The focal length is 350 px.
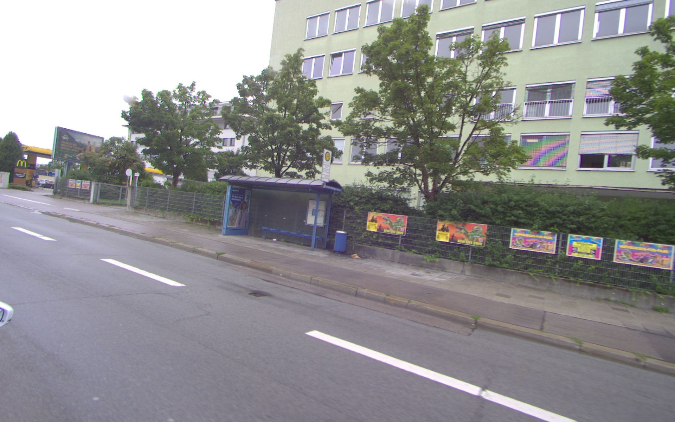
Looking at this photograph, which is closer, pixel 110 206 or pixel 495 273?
pixel 495 273

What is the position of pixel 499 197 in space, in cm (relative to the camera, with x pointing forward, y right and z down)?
(1112, 514, -71)

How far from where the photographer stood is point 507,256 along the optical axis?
10901 millimetres

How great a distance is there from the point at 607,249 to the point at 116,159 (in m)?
36.5

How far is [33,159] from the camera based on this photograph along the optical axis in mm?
51902

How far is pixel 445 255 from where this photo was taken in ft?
39.6

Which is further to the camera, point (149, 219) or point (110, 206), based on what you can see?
point (110, 206)

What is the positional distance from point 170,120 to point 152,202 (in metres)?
5.66

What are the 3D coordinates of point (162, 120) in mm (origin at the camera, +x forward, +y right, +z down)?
(21965, -11182, -6084)

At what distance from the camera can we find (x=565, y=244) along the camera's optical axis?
10.5 metres

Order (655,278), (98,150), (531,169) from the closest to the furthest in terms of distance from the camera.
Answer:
(655,278) < (531,169) < (98,150)

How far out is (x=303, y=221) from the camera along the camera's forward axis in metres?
15.5

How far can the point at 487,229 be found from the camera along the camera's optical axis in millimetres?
11247

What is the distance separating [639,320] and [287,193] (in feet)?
41.1

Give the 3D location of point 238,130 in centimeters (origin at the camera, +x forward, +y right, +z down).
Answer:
(1662, -483, -412)

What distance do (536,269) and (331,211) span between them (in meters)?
7.77

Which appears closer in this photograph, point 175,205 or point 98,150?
point 175,205

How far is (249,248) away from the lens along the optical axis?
504 inches

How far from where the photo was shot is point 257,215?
659 inches

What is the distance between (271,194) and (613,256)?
42.7ft

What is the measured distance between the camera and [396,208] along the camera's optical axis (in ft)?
43.9

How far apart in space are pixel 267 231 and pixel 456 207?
813cm

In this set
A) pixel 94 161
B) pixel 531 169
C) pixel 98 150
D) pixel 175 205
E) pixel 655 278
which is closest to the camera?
pixel 655 278
